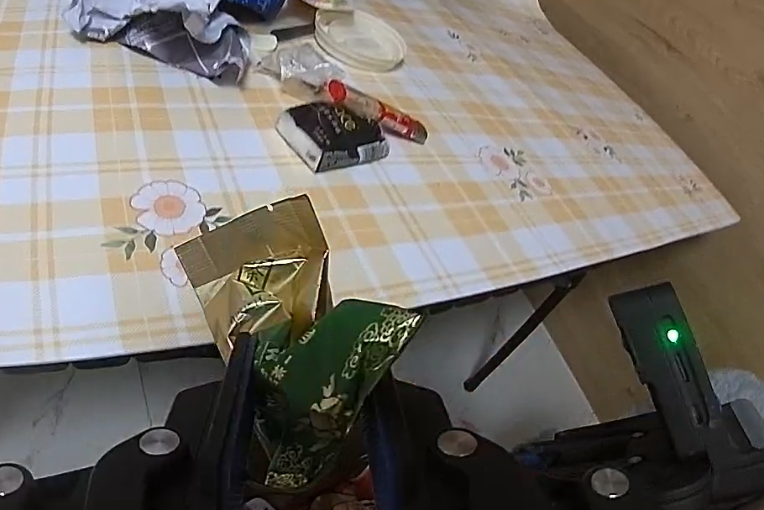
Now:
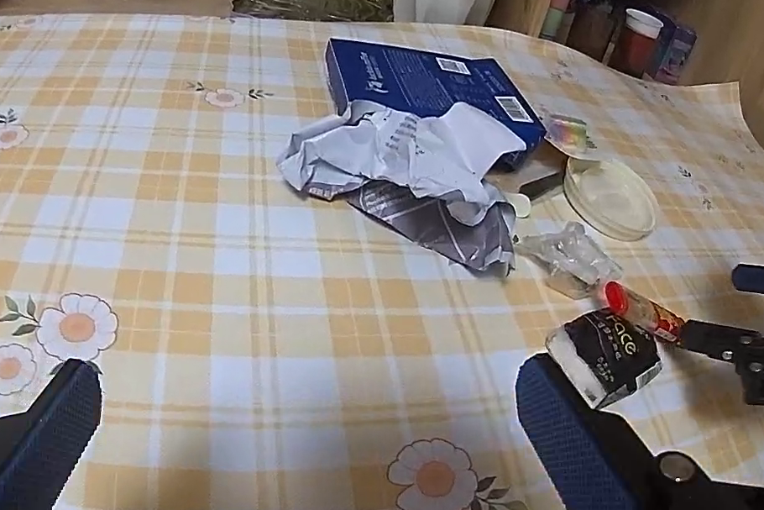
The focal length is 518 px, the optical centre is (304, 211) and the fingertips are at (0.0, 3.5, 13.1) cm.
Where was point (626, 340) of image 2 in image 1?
[346, 120]
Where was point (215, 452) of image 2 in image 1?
[1, 194]
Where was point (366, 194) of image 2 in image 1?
[130, 32]
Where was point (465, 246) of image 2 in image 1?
[207, 61]
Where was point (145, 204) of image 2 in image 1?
out of view
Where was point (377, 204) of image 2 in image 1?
[138, 38]
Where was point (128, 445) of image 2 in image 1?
out of view
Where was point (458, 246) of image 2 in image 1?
[201, 62]
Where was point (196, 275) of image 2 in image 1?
out of view
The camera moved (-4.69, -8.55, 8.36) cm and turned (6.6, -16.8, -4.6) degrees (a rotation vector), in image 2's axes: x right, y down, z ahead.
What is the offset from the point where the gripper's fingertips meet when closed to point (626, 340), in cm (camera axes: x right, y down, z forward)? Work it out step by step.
In image 1: (346, 120)
Lens distortion: too large to triangulate
Depth by eye ≈ 23.5 cm
Right of the camera ≈ 17.4 cm
Down from the camera ≈ 7.0 cm
From the fingertips = (right, down, depth) - fingertips = (17.4, 7.0, 23.5) - (0.0, 3.5, 13.1) = (17.4, 3.5, 10.4) cm
Between the fingers? no
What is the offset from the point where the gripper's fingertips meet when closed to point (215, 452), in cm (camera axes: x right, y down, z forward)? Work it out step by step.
In image 1: (1, 194)
Lens distortion: too large to triangulate
Depth by eye ≈ 18.8 cm
Right of the camera ≈ -3.6 cm
Down from the camera ≈ 9.6 cm
From the fingertips = (right, down, depth) - fingertips = (-3.6, 9.6, 18.8) - (0.0, 3.5, 13.1) = (-3.6, 6.1, 5.7) cm
Between the fingers? no
